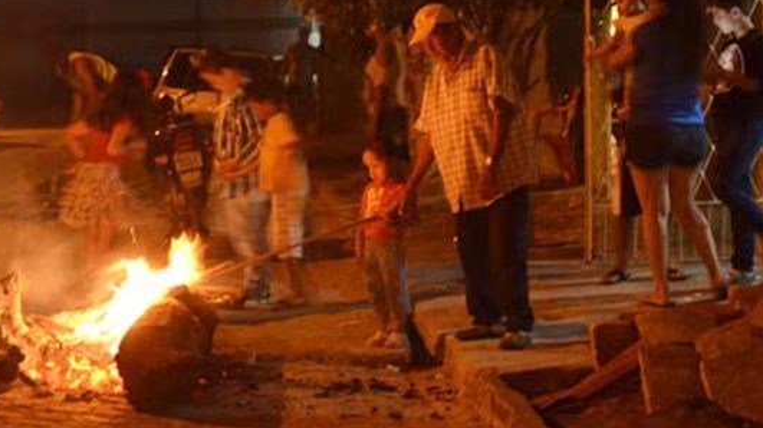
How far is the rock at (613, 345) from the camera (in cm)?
757.0
